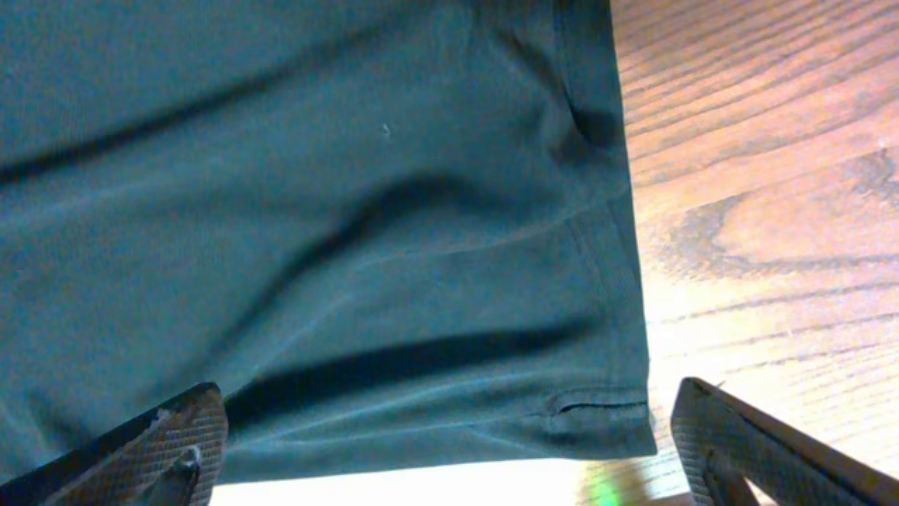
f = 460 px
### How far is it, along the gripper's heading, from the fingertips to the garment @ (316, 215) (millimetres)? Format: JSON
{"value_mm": 129}

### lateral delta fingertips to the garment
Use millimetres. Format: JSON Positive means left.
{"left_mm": 61}

